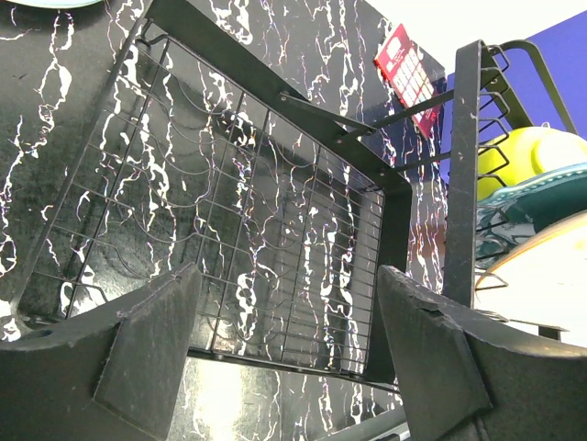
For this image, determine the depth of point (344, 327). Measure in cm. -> around 49.5 cm
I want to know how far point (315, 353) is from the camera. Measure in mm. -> around 453 mm
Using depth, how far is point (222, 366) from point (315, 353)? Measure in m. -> around 0.135 m
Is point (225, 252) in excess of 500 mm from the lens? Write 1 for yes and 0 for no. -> 0
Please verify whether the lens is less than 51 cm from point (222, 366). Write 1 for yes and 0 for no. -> 1
